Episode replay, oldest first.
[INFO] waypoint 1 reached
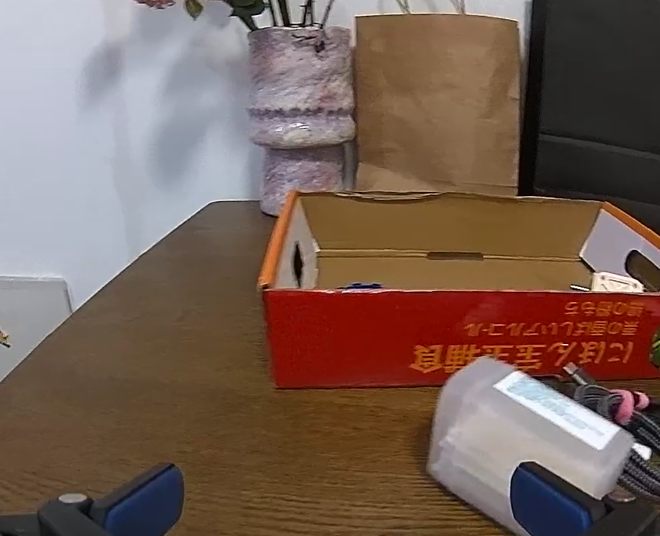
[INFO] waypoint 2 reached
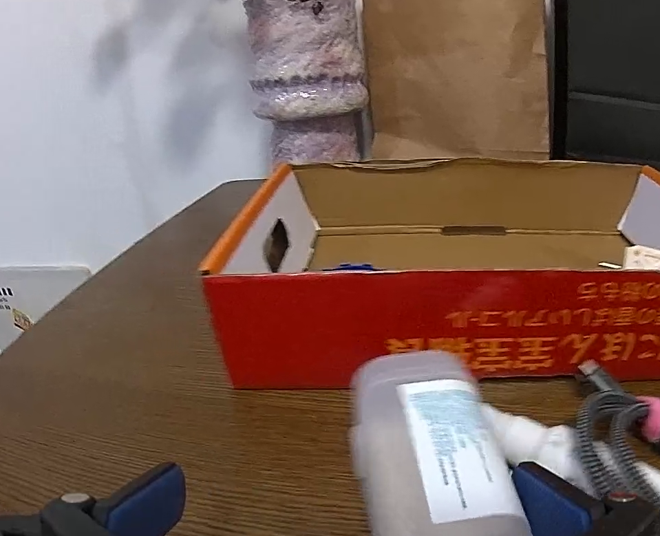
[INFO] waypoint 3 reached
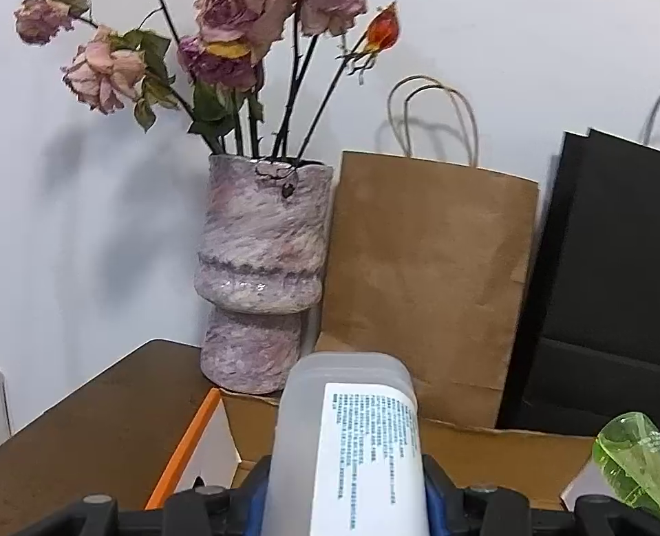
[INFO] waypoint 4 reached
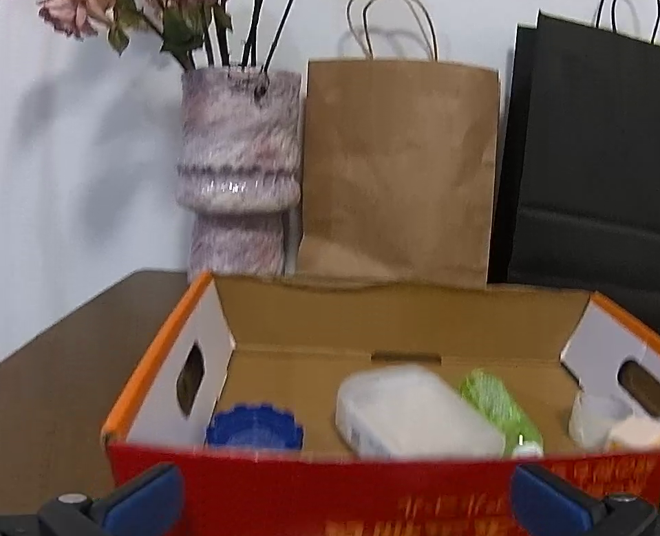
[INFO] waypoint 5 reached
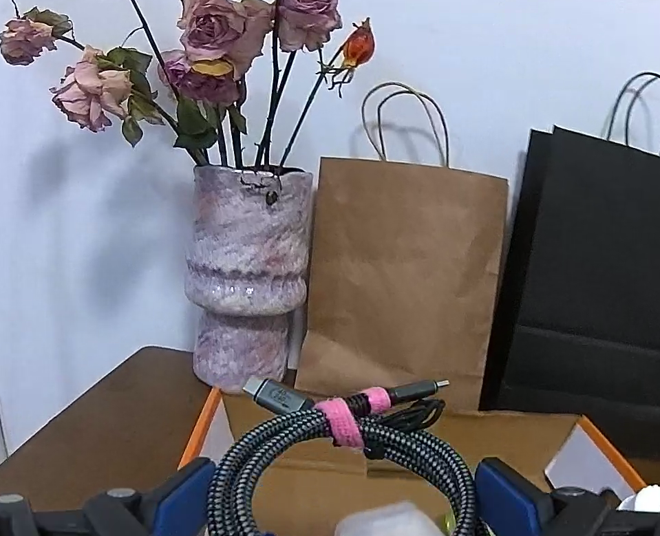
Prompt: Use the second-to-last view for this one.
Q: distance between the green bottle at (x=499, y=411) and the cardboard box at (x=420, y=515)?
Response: 12.2 cm

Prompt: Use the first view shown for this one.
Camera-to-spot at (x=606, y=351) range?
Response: 30.9 cm

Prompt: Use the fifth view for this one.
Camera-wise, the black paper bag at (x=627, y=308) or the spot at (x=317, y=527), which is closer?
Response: the spot at (x=317, y=527)

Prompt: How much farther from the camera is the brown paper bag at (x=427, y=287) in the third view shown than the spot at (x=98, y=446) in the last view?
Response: 9.7 cm

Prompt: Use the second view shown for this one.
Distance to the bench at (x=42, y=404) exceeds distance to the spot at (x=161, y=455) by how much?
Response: 4.7 cm

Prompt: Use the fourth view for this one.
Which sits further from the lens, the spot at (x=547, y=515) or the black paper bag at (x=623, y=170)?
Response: the black paper bag at (x=623, y=170)

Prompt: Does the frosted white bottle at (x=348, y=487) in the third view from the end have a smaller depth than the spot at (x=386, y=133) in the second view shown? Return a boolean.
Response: true

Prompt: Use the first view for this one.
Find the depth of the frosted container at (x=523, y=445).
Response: 19.2 cm

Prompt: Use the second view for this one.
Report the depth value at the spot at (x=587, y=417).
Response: 17.8 cm

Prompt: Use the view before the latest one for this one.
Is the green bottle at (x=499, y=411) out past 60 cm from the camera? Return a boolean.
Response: false

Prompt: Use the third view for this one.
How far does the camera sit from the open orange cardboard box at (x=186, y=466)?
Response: 29.3 cm

